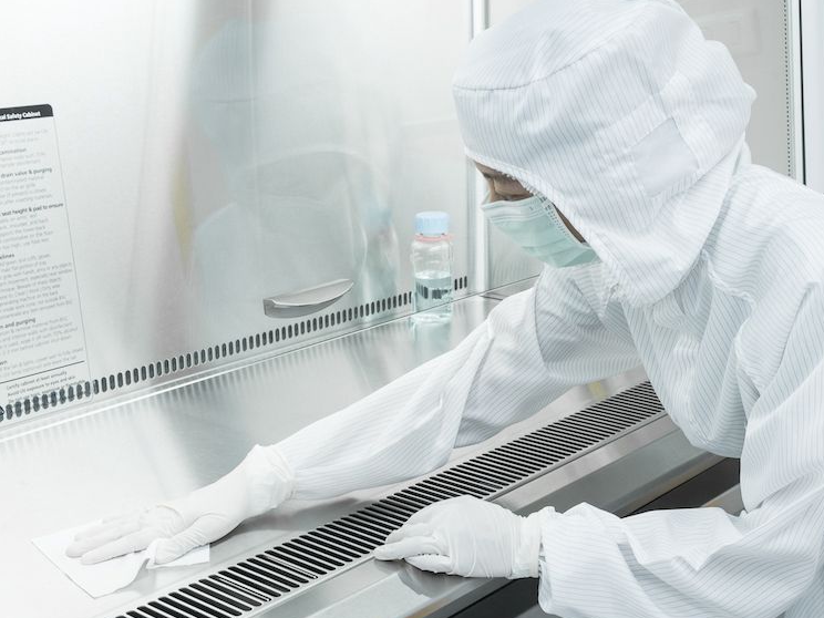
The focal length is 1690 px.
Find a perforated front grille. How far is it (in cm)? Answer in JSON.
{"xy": [304, 557], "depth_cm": 153.6}
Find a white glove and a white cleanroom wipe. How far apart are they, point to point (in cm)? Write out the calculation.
White glove: at (191, 514), depth ≈ 156.7 cm
White cleanroom wipe: at (109, 568), depth ≈ 151.4 cm
Difference across the image ≈ 7.8 cm
Depth difference = 156.7 − 151.4 = 5.3 cm
Distance = √(difference across the image² + depth difference²) = √(7.8² + 5.3²) = 9.4 cm
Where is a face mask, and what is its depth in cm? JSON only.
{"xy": [538, 230], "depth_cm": 154.4}
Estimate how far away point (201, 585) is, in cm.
148.9
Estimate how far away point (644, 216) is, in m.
1.454
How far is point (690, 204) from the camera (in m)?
1.473
